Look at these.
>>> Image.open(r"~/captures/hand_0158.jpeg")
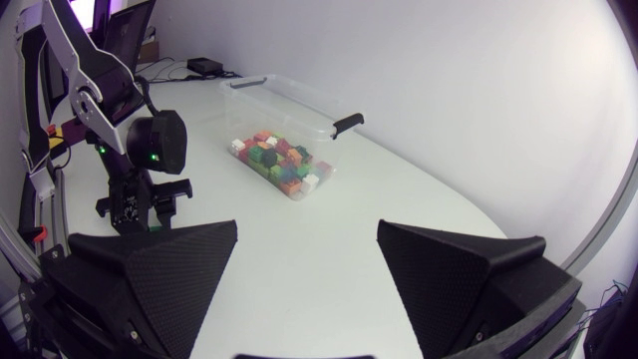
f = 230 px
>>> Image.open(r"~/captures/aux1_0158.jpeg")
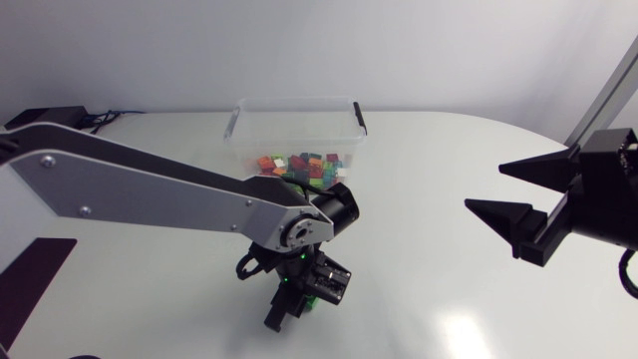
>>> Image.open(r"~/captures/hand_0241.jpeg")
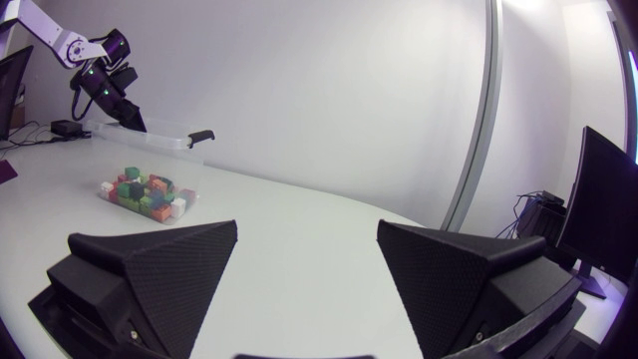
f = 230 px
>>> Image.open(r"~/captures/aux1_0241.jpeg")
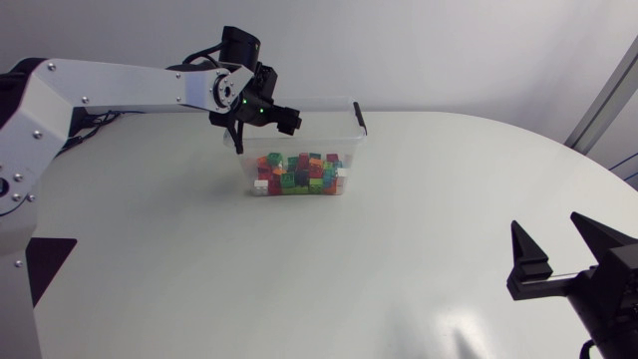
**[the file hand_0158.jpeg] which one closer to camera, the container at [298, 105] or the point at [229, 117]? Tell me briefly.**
It's the point at [229, 117].

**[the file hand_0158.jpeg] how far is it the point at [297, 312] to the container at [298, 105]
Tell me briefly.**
It's about 45.3 cm.

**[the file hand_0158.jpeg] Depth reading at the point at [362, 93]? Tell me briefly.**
The depth is 74.4 cm.

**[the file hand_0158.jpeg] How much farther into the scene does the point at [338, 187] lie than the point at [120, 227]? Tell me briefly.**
34.7 cm farther.

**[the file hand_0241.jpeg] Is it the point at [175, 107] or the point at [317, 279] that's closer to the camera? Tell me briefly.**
Looks like the point at [317, 279].

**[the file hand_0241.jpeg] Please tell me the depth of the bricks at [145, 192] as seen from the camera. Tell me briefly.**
The camera is 35.6 cm from the bricks at [145, 192].

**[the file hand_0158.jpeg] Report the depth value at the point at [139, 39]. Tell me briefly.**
I'd say 65.2 cm.

